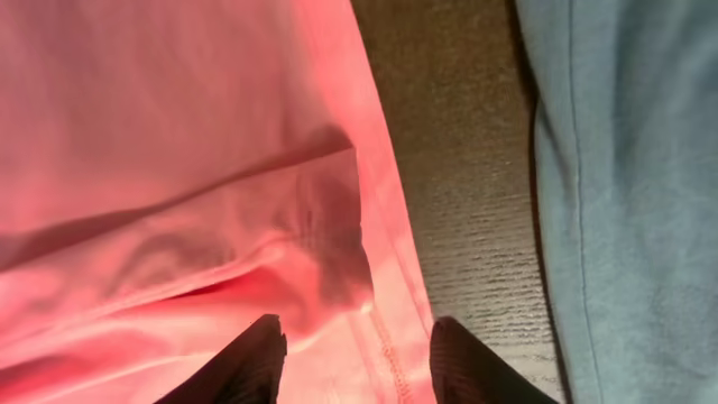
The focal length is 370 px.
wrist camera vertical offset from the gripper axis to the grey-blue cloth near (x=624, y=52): Up by 0.067 meters
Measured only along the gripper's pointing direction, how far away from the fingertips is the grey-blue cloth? 0.053 meters
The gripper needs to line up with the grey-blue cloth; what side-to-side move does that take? Right by 0.085 meters
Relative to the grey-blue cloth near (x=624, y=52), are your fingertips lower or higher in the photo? Lower
